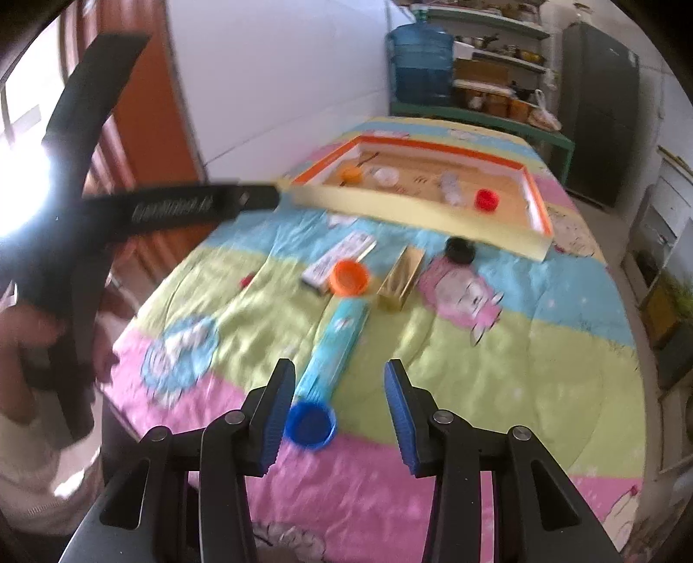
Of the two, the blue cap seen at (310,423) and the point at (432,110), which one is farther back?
point at (432,110)
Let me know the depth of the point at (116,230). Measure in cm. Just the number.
6.5
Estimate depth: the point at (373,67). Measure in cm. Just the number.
65.3
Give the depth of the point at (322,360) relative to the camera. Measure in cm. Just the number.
16.7
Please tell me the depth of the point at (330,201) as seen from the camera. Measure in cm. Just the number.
29.0
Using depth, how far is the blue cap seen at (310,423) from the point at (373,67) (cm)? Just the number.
99.7
